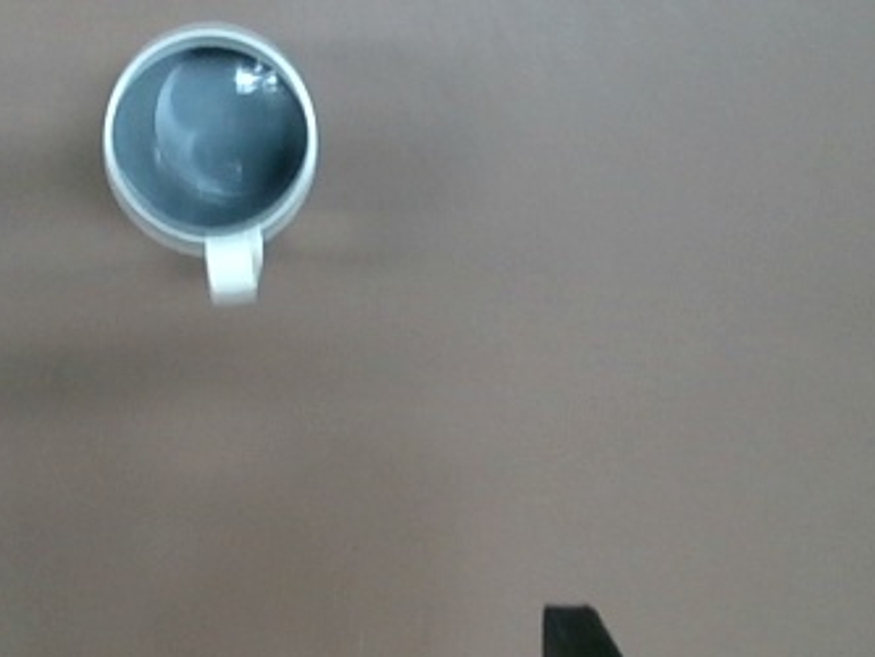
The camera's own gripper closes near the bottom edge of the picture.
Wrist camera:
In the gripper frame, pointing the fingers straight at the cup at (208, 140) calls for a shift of 3.4 centimeters left and 7.7 centimeters up.
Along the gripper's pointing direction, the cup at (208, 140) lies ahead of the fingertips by 32.2 centimeters.
